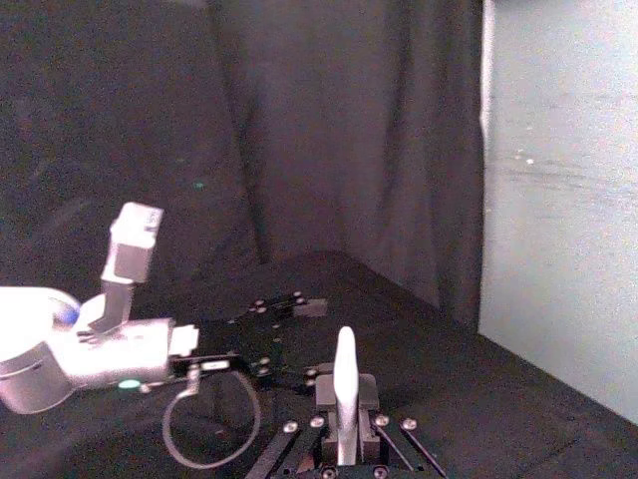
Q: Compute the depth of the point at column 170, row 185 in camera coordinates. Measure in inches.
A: 28.7 inches
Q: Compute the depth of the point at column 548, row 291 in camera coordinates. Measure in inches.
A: 30.3 inches
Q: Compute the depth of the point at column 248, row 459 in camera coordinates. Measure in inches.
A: 15.0 inches
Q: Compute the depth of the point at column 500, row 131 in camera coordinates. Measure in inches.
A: 30.7 inches
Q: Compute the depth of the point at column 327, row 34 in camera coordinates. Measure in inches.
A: 28.5 inches
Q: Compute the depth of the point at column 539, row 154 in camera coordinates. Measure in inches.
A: 28.3 inches
